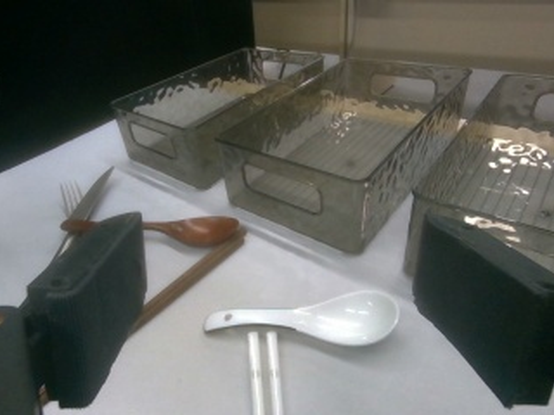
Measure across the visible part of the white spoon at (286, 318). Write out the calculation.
Actual size ≈ 13.1 cm
Endpoints: (206, 318), (397, 318)
Size in the image = 397 − 206 = 191 px
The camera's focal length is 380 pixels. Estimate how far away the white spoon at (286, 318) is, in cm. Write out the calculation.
Depth = focal length × actual size / size in the image = 380 × 13.1 / 191 = 26.1 cm
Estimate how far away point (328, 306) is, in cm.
26.6
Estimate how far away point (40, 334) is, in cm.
6.2
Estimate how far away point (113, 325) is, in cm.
7.6
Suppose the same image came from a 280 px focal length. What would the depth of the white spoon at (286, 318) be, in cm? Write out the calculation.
Depth = focal length × actual size / size in the image = 280 × 13.1 / 191 = 19.2 cm
